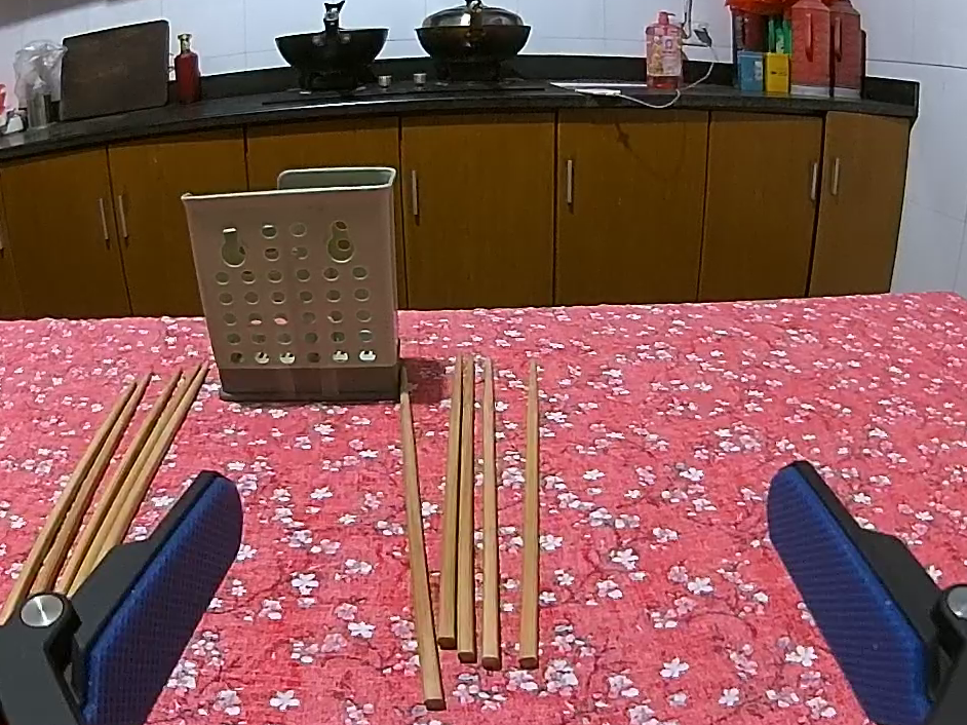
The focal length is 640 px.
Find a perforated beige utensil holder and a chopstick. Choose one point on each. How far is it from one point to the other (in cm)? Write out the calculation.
Perforated beige utensil holder: pixel (299, 288), depth ≈ 38.7 cm
Chopstick: pixel (407, 427), depth ≈ 37.5 cm
Difference in the image plane ≈ 11.0 cm
Depth difference = 38.7 - 37.5 = 1.2 cm
Total distance = √(difference in the image plane² + depth difference²) = √(11.0² + 1.2²) = 11.1 cm
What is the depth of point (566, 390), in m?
0.433
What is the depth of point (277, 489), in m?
0.319
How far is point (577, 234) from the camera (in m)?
1.638
